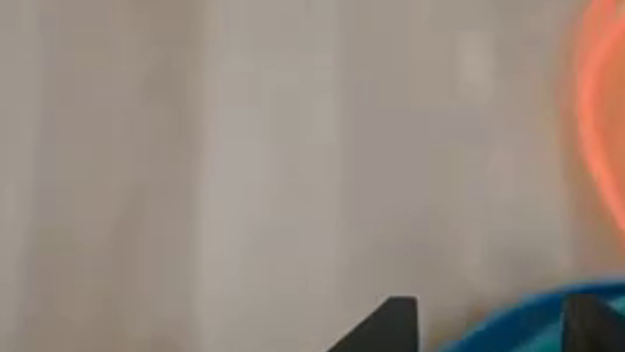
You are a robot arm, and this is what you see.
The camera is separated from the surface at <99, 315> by 0.22 metres.
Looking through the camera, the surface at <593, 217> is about 0.28 metres away.
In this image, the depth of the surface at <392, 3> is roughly 0.28 metres.
